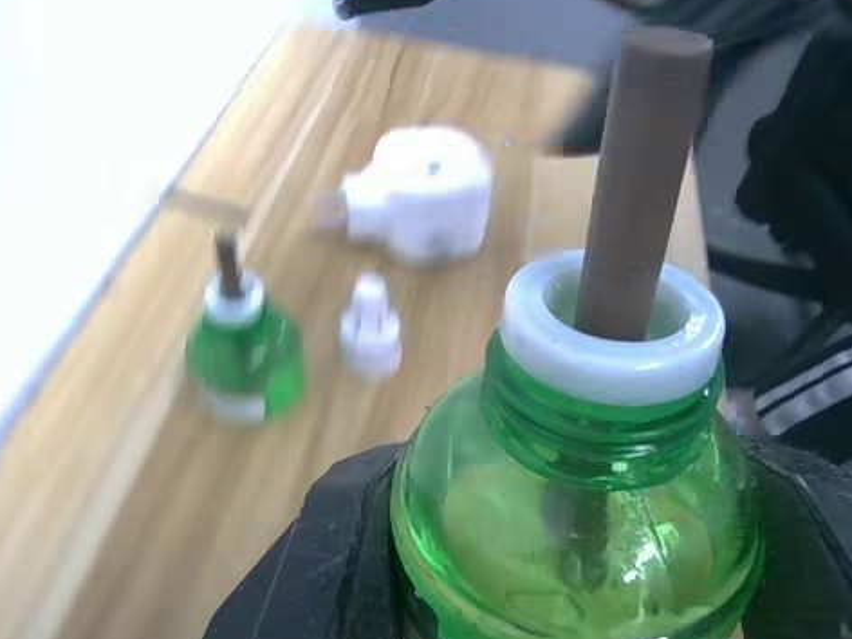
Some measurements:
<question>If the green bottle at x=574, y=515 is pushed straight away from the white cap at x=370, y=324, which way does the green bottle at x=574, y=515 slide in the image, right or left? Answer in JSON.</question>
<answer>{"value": "right"}</answer>
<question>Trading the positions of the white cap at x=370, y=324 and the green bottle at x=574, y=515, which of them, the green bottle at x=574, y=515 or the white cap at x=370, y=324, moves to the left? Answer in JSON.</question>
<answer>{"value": "the green bottle"}</answer>
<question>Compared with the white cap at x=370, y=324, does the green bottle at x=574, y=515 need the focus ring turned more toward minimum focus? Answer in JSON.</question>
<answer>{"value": "yes"}</answer>
